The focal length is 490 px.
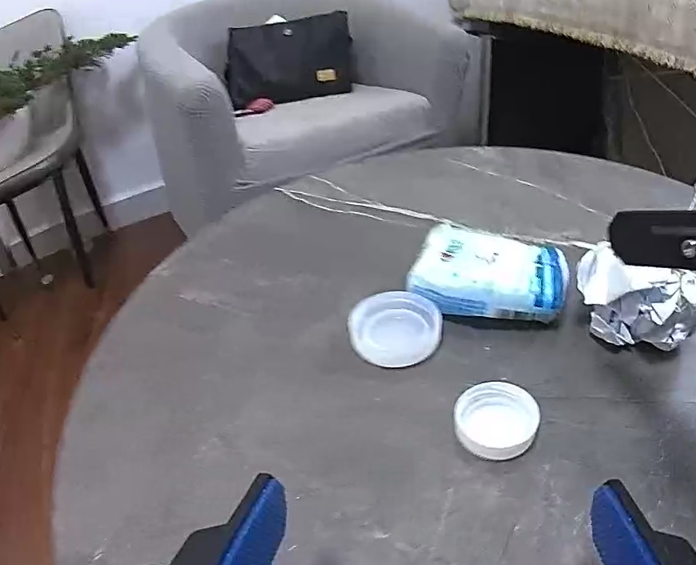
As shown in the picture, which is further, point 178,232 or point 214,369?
point 178,232

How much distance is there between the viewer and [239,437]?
18.6cm

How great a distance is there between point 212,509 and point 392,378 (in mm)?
91

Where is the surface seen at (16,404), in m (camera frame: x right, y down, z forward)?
(-0.818, 0.249, 0.968)

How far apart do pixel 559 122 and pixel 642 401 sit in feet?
5.338

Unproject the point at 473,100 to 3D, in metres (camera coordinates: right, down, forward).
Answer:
(0.386, -0.608, 1.504)

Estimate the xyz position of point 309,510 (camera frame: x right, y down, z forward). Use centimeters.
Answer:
(-1.5, 7.7, 15.6)

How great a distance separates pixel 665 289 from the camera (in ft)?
0.566

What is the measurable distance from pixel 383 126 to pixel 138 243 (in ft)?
2.851

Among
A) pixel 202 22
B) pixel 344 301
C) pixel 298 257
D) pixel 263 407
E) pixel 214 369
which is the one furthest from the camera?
pixel 202 22

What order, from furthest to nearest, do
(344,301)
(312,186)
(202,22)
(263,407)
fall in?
1. (202,22)
2. (312,186)
3. (344,301)
4. (263,407)

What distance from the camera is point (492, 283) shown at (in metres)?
0.214

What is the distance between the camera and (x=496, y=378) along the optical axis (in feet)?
0.639

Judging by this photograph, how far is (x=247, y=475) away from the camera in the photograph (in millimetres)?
171

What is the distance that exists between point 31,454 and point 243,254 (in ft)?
2.940

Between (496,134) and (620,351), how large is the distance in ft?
4.844

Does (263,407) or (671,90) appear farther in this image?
(671,90)

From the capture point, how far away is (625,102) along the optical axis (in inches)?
56.06

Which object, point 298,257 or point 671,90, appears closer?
point 298,257

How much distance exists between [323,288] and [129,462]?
13.1 cm

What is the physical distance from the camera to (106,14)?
121.5 centimetres

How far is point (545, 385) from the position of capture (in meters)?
0.188

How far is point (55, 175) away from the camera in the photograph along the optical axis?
103.9cm
